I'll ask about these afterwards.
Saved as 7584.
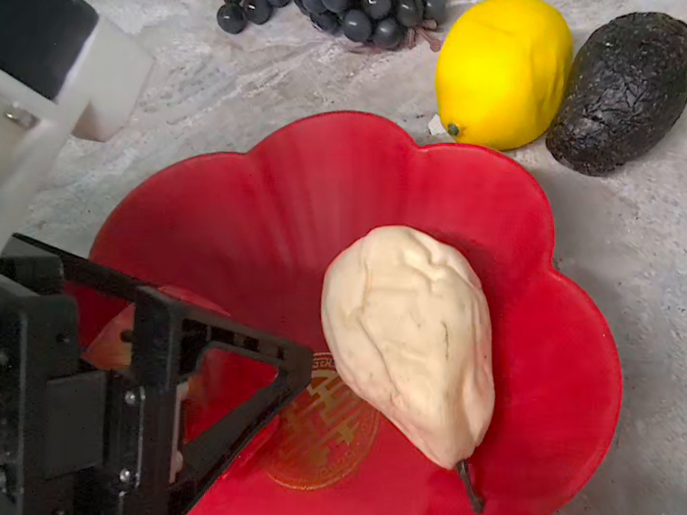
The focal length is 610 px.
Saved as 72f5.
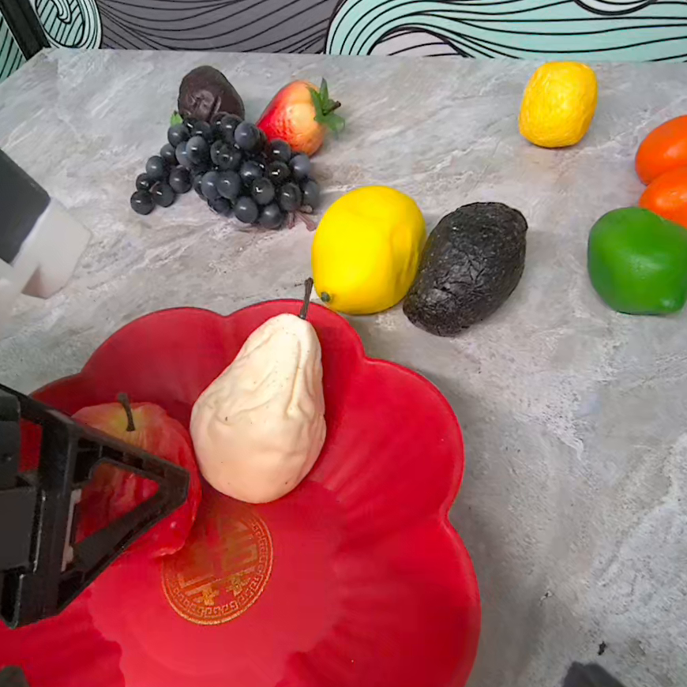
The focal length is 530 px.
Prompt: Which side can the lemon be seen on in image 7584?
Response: right

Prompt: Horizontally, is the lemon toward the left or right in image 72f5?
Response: right

